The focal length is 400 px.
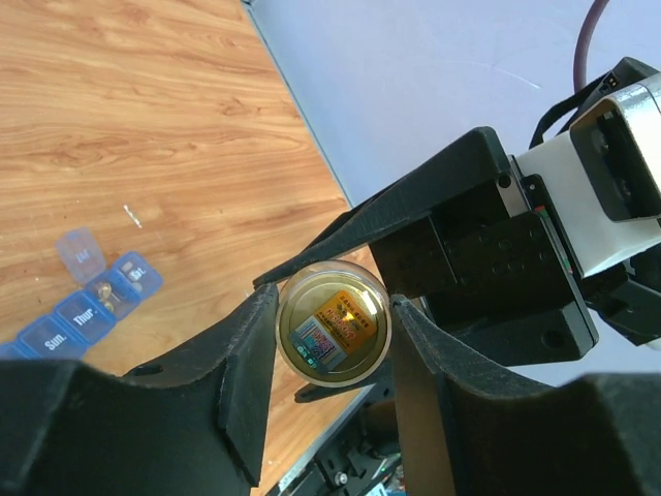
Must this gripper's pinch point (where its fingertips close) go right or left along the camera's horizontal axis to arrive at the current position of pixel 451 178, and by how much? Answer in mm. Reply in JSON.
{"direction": "right", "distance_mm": 48}

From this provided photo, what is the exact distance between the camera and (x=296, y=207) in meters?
0.590

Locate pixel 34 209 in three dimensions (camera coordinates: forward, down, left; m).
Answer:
(0.328, -0.035, 0.249)

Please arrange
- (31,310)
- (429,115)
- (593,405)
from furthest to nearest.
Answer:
(429,115)
(31,310)
(593,405)

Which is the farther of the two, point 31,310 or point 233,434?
point 31,310

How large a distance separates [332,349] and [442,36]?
25.54 inches

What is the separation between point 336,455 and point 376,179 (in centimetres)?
48.6

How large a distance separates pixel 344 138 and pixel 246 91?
223 mm

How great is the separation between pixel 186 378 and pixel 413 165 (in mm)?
691

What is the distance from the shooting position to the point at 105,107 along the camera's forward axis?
1.370 ft

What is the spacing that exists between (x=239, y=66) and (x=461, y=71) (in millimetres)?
352

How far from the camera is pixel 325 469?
427 millimetres

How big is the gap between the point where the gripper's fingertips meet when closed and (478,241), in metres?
0.075

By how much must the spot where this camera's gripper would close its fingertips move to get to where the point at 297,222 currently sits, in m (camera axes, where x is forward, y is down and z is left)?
(0.427, -0.060, 0.055)

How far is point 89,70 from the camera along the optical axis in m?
0.420

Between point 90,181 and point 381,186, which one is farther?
point 381,186

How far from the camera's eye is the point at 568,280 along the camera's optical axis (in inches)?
6.31

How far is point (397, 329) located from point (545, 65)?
608 mm

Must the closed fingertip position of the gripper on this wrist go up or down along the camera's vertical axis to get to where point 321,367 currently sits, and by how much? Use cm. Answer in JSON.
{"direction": "down", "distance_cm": 2.3}

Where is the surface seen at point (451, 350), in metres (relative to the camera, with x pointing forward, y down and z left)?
(0.092, 0.023, -0.026)

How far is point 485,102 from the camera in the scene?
631 mm

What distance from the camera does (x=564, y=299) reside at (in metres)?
0.163

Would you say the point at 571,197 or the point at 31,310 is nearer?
the point at 571,197

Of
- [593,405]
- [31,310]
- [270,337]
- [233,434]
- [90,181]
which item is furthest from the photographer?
[90,181]

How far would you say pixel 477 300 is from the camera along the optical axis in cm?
19.0

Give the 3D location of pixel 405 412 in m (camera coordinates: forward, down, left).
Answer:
(0.113, 0.045, -0.019)

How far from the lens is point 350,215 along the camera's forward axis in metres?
0.224
